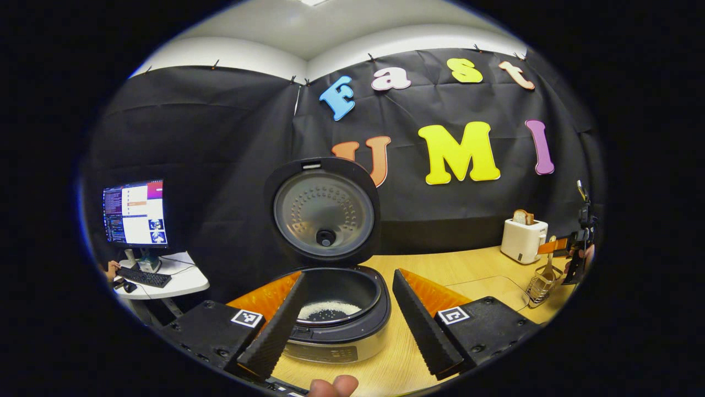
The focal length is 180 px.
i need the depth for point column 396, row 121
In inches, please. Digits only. 28.4
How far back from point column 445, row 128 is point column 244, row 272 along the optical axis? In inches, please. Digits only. 5.7
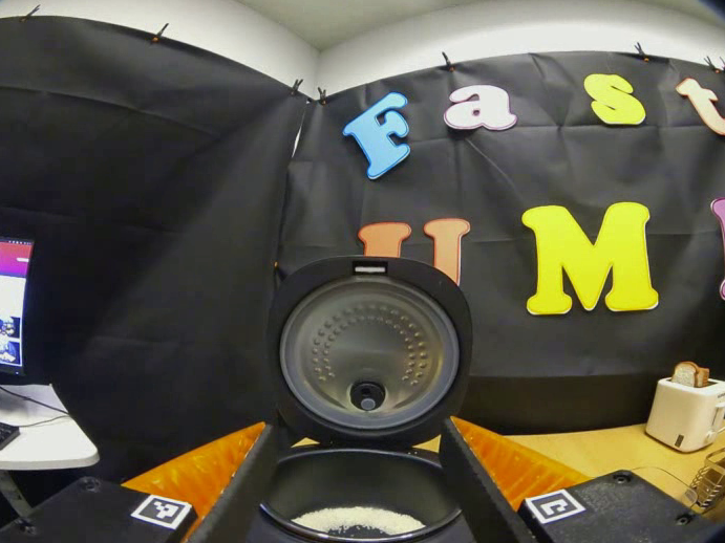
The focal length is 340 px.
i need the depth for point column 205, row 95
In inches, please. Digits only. 30.8
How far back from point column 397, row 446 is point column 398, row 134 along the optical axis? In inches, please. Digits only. 24.8
